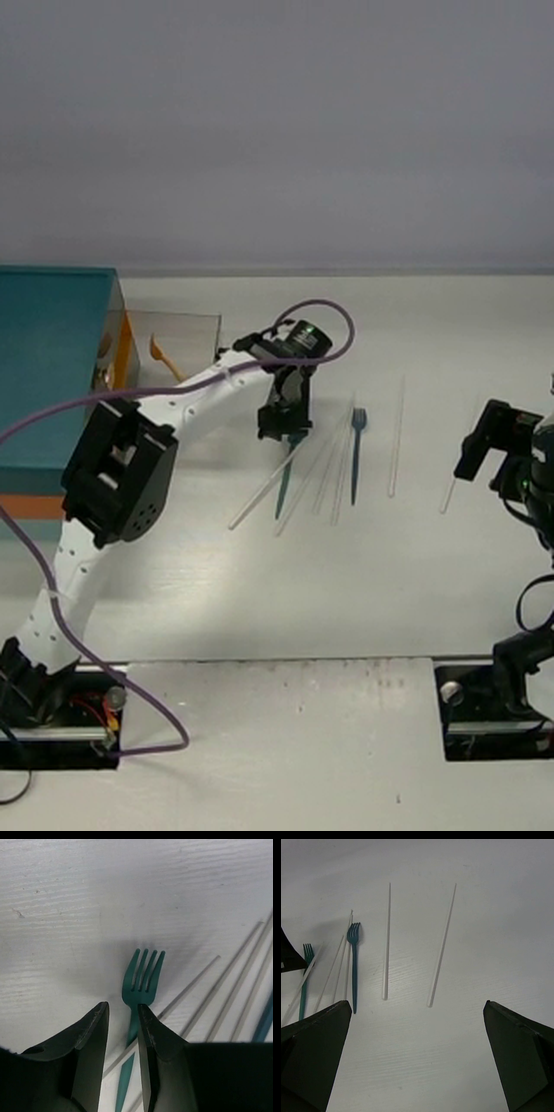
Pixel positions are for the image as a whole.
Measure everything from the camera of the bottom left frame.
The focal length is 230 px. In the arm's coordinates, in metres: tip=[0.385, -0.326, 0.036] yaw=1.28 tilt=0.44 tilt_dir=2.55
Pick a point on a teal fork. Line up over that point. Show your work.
Teal fork: at (142, 975)
Spot straight below the gripper: (121, 1002)
Offset right in the picture ≈ 0.013 m
Offset up in the picture ≈ 0.020 m
Picture right, in the arm's axes = (cos(yaw), sin(yaw)) = (cos(1.28), sin(1.28)) = (0.287, 0.958)
Picture up, in the arm's axes = (-sin(yaw), cos(yaw)) = (-0.958, 0.287)
Move = offset right * picture right + offset up * picture up = 0.013 * (0.287, 0.958) + 0.020 * (-0.958, 0.287) = (-0.015, 0.018) m
New position = tip + move = (0.385, -0.326) + (-0.015, 0.018) = (0.370, -0.308) m
Length of the move = sqrt((-0.015)^2 + 0.018^2) = 0.023 m
Lined up to begin with (within 0.02 m)? 0.023 >= 0.02, so no
